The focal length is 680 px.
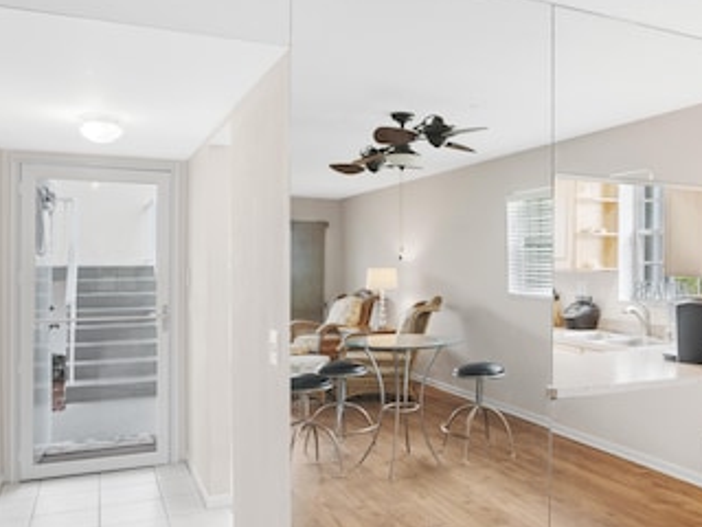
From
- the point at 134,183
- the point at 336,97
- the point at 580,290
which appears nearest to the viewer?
the point at 336,97

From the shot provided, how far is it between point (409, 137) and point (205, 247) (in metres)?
2.09

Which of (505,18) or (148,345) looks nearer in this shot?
(505,18)

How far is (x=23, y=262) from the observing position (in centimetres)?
472

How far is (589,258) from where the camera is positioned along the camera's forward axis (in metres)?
2.97

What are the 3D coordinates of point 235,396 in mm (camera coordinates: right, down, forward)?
(-522, 625, 3343)

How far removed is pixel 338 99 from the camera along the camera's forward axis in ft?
8.17

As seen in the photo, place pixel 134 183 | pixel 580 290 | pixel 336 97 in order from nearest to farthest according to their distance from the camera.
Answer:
pixel 336 97
pixel 580 290
pixel 134 183

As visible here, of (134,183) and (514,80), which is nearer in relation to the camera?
(514,80)

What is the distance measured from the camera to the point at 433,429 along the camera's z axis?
2.70 m

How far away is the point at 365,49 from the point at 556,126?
869 millimetres

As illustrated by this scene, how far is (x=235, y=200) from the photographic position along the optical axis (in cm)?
331

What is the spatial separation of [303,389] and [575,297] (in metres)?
1.26

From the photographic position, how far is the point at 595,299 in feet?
9.88

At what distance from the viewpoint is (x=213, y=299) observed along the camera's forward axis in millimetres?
4165

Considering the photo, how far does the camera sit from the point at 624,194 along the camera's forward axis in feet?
9.88

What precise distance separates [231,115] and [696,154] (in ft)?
7.47

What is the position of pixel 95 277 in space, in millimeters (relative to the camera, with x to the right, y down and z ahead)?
(-1658, 93, 4849)

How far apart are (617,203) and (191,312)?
2928 mm

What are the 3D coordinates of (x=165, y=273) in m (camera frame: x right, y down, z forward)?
(-1.23, 0.07, 4.91)

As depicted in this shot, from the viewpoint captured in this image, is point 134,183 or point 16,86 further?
point 134,183

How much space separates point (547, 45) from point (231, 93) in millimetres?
1342

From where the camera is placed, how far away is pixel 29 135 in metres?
4.10
